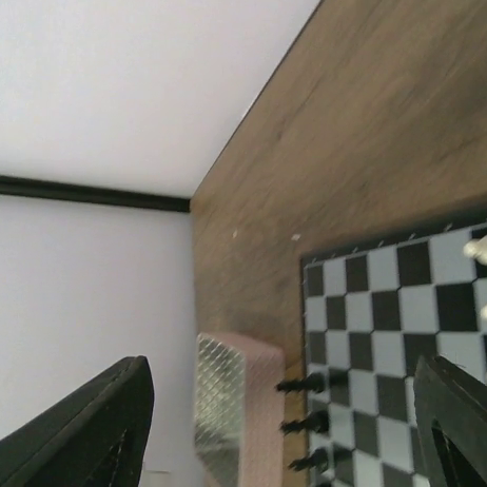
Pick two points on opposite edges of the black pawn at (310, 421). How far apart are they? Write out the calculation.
Real size ~ 4.3 cm
Endpoints: (282, 422), (328, 421)
Size in the image = sqrt((328 - 282)**2 + (422 - 421)**2) = 46 px
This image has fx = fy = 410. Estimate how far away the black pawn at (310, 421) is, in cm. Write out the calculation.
Depth = focal length * real size / size in the image = 410 * 4.3 / 46 = 38.3 cm
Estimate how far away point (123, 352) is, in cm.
75.8
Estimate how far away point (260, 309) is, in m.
0.540
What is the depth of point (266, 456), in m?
0.454
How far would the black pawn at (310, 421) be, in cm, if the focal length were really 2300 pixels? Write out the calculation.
Depth = focal length * real size / size in the image = 2300 * 4.3 / 46 = 215.0 cm
